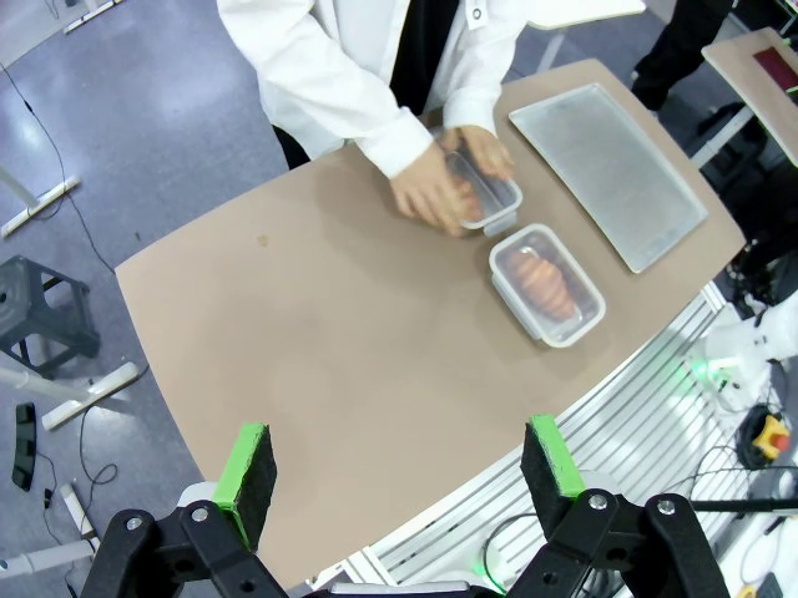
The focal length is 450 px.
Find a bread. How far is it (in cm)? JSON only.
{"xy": [541, 280], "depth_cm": 69.8}
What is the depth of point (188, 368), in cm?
64.4
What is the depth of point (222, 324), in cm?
67.0
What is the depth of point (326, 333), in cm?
68.1
